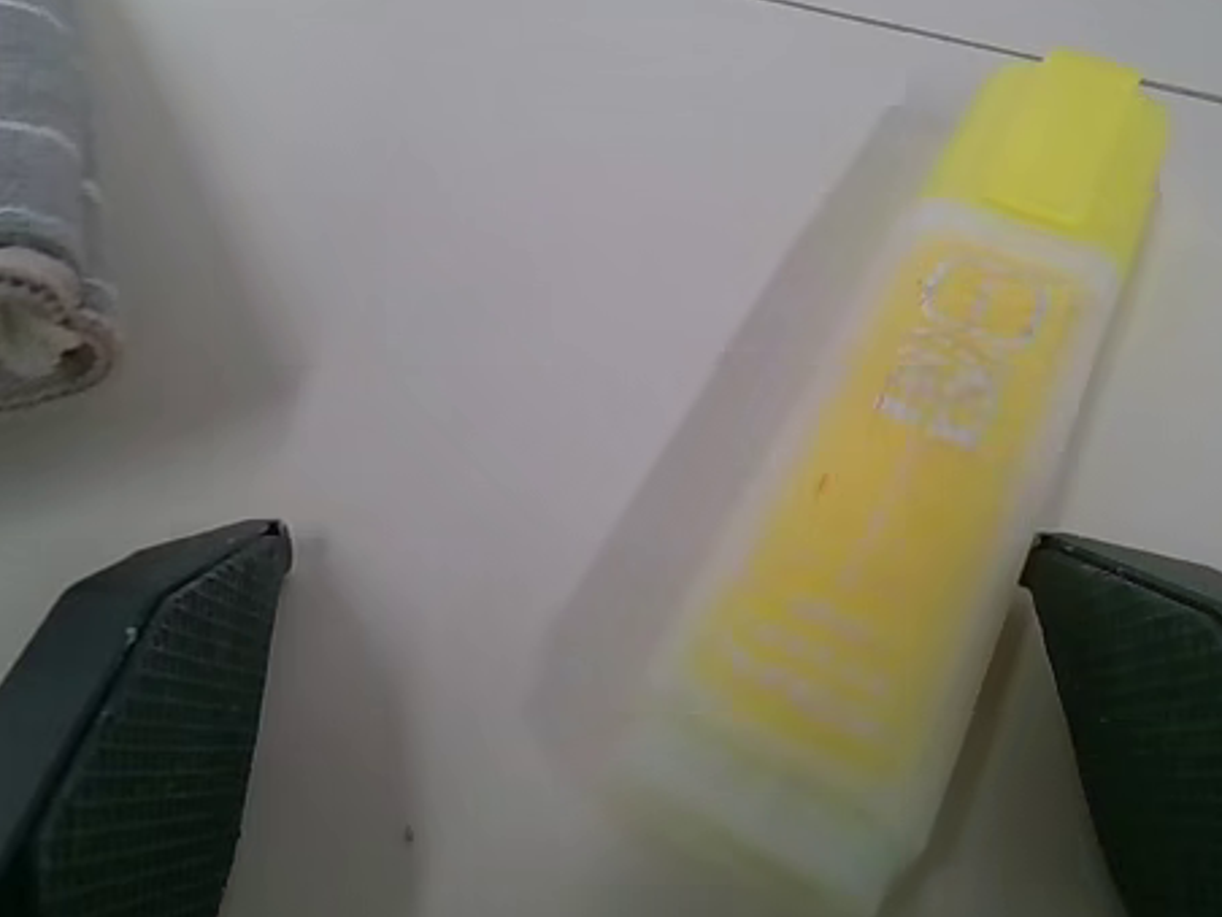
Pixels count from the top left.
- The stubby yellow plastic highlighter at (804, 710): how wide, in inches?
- 0.9 in
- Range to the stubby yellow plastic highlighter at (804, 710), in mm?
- 82 mm
